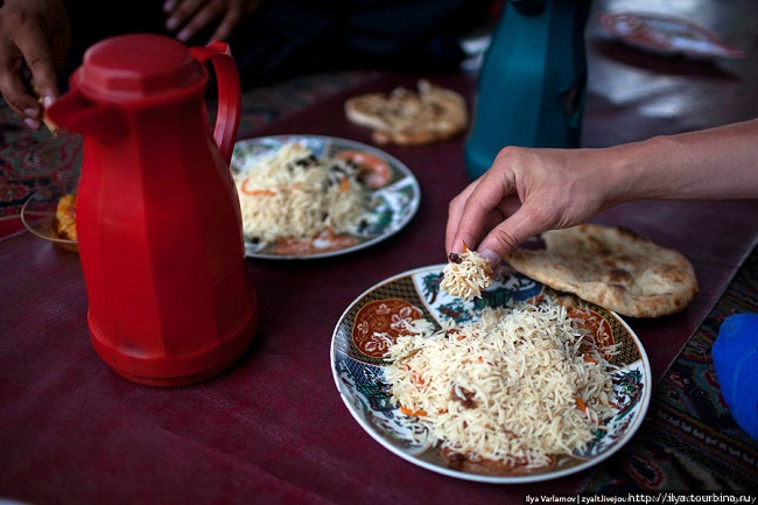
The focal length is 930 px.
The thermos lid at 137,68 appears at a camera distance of 64.2 cm.
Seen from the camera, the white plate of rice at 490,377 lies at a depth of 70.8 cm.
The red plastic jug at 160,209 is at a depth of 68.0 cm.
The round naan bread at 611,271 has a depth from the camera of 87.1 cm.
